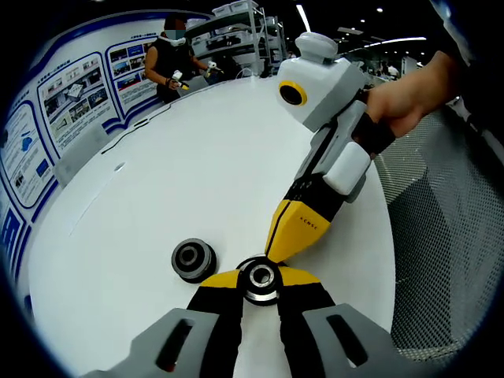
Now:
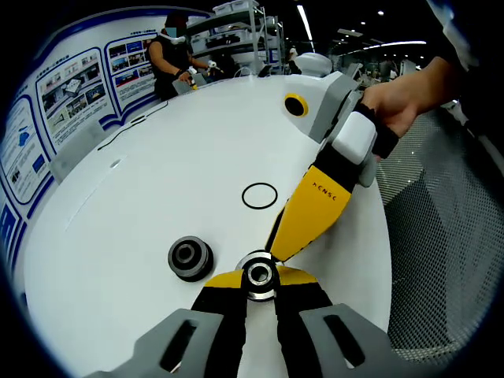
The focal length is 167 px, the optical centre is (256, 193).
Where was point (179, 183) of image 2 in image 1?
[182, 186]
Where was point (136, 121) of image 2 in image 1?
[139, 124]
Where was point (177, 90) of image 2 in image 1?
[179, 92]
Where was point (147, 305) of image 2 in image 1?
[151, 307]
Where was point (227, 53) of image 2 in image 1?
[228, 54]
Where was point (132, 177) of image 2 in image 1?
[136, 180]
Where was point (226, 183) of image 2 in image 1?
[228, 184]
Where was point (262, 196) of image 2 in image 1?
[264, 198]
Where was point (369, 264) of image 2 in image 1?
[373, 264]
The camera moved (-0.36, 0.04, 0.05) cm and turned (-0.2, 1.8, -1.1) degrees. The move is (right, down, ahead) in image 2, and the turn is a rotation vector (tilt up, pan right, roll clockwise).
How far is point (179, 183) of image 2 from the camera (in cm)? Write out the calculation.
Same point in image 1: (182, 186)
Lens distortion: too large to triangulate
Depth by eye ≈ 24.0 cm
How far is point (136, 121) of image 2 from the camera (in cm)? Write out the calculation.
Same point in image 1: (139, 124)
Lens distortion: too large to triangulate
Depth by eye ≈ 65.4 cm
